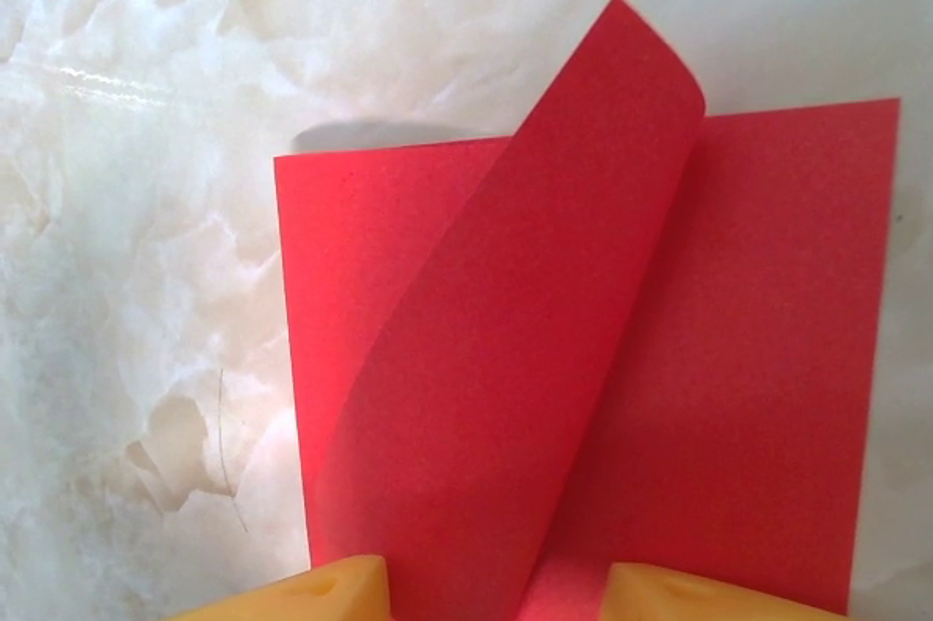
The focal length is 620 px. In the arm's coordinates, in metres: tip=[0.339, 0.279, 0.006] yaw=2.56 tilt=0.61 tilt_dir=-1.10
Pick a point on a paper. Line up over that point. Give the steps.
Paper: at (753, 361)
Spot straight below the gripper: (506, 584)
Gap right in the picture ≈ 0.032 m
Gap up in the picture ≈ 0.037 m
Picture right, in the arm's axes = (cos(yaw), sin(yaw)) = (cos(2.56), sin(2.56)) = (-0.836, 0.549)
Picture up, in the arm's axes = (-sin(yaw), cos(yaw)) = (-0.549, -0.836)
Move = gap right · picture right + gap up · picture up = 0.032 · (-0.836, 0.549) + 0.037 · (-0.549, -0.836) = (-0.047, -0.013) m
Goal = tip + move = (0.339, 0.279) + (-0.047, -0.013) = (0.292, 0.266) m
Distance to move = √((-0.047)² + (-0.013)²) = 0.049 m
Lined up to begin with (within 0.02 m)? 0.049 ≥ 0.02, so no
